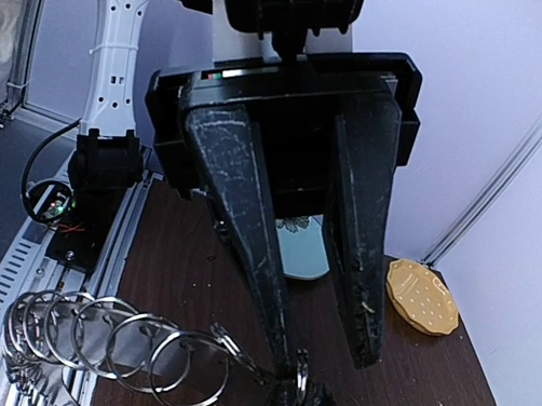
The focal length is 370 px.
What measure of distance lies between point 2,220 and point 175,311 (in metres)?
0.269

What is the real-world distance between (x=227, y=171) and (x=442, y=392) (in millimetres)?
627

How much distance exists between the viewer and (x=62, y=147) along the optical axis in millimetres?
567

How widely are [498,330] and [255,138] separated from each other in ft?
2.514

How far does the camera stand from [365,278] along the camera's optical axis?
92mm

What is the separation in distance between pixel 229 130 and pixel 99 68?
1.150 ft

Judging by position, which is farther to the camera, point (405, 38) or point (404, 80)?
point (405, 38)

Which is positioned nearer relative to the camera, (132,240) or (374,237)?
(374,237)

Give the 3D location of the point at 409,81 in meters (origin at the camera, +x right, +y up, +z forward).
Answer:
(0.051, 0.045, 0.124)

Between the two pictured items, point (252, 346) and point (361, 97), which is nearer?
point (361, 97)

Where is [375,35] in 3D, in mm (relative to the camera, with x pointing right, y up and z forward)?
(172, 283, 556)

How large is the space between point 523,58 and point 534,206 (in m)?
0.315

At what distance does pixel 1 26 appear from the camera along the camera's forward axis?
47.7 centimetres

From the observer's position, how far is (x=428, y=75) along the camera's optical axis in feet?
1.969

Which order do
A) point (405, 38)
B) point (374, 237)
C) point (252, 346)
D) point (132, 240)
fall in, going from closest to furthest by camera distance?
1. point (374, 237)
2. point (252, 346)
3. point (132, 240)
4. point (405, 38)

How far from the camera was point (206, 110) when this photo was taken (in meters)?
0.107

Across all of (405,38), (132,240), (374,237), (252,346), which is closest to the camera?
(374,237)

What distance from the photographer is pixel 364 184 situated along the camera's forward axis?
9.8cm

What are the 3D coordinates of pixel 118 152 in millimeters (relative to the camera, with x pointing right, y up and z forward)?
(-181, 59, 407)

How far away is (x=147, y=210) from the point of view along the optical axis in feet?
1.849

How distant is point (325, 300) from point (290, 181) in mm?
485

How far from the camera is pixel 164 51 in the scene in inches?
22.67

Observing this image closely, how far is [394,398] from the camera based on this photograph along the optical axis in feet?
1.590
